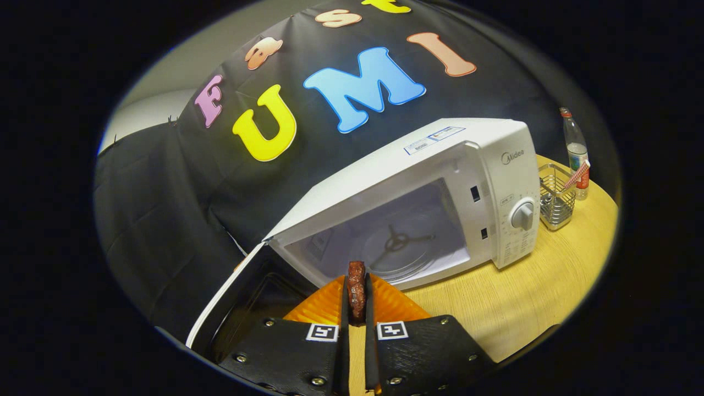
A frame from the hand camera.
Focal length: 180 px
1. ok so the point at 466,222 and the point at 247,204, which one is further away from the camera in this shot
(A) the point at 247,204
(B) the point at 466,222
A
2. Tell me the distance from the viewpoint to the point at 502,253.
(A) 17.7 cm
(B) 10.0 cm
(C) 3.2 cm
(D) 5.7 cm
A
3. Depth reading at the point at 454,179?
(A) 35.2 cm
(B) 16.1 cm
B
